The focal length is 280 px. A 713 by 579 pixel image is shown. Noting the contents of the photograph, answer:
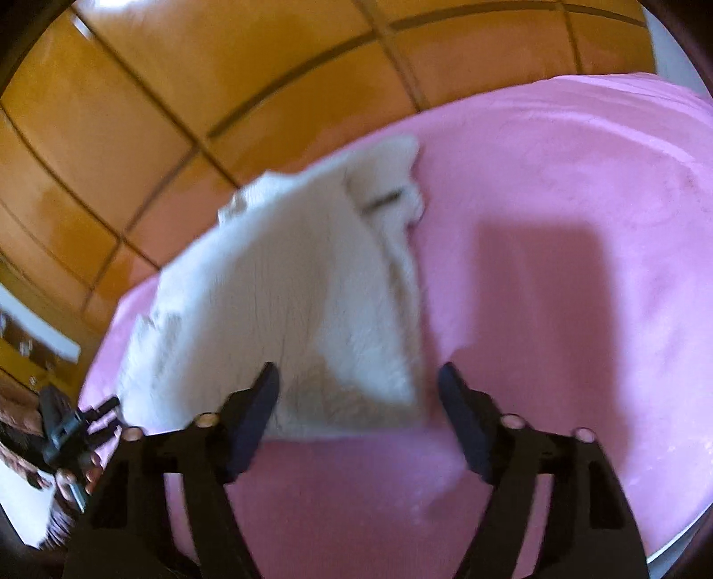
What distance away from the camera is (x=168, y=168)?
39.1 cm

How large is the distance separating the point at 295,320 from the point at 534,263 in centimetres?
16.2

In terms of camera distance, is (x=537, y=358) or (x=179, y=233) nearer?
(x=537, y=358)

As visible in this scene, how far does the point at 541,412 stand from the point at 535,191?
0.507ft

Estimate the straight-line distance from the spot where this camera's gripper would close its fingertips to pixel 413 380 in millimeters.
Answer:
30

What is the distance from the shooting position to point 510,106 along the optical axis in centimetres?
25.8

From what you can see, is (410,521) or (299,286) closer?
(410,521)

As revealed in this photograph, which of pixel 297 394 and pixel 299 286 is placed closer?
pixel 297 394

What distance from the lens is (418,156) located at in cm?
25.1

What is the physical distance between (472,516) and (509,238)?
0.16 metres

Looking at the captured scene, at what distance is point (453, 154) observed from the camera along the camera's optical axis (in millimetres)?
232

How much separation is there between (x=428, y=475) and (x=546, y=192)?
20.2 cm

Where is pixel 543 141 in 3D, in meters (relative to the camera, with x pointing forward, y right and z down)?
(0.189, 0.179, -0.152)

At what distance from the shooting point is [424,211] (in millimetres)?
203

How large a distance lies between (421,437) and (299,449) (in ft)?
0.26

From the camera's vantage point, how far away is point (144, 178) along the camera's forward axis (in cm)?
39.2

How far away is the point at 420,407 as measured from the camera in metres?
0.13

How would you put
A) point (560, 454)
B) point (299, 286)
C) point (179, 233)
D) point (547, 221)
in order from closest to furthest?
point (560, 454) → point (547, 221) → point (299, 286) → point (179, 233)

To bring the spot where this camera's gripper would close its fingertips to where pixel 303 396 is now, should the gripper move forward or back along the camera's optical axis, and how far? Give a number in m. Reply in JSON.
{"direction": "forward", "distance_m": 0.028}

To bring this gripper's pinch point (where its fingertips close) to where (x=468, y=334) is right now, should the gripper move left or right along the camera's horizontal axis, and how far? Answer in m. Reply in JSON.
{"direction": "right", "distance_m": 0.059}

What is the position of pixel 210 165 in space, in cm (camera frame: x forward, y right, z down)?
(41.0, -27.3, -24.5)

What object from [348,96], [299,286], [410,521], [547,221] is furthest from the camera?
[348,96]

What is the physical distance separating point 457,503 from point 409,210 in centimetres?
19.4

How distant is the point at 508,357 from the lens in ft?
0.41

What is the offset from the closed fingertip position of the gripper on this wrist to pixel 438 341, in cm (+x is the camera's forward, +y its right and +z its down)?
(1.9, 4.3, -1.2)

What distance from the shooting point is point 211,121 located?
34.5 centimetres

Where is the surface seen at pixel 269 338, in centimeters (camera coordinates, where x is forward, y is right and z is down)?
(19.4, -6.6, 3.0)
